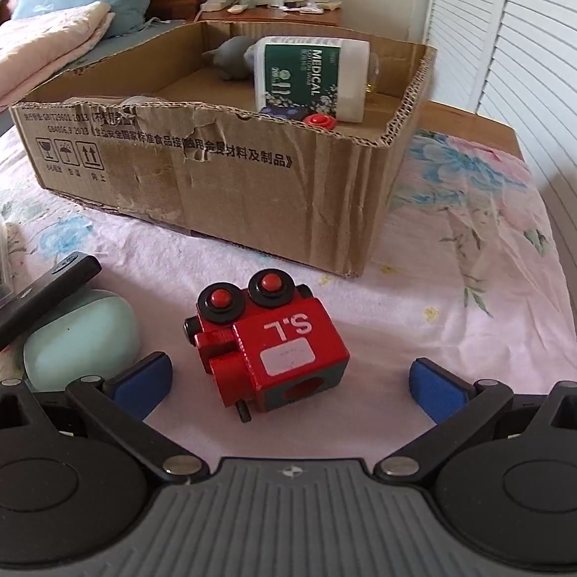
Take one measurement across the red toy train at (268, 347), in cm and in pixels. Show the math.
Physical size ≈ 5.0 cm
Opposite edges: (236, 286), (297, 400)
Size in the image = √((297 − 236)² + (400 − 286)²) = 129 px
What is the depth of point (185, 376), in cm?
14.9
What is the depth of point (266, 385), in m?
0.12
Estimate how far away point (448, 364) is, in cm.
15.1
